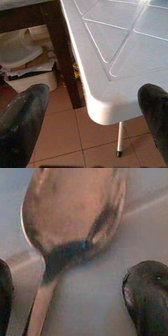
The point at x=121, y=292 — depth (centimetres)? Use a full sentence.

The point at x=121, y=292 is at a depth of 10.6 cm.

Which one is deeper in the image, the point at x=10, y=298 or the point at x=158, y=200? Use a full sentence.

Ranking the point at x=158, y=200 and the point at x=10, y=298 by depth, the farther comes out as the point at x=158, y=200.

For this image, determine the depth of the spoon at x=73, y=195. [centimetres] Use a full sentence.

From the look of it, the spoon at x=73, y=195 is 11.6 cm from the camera.

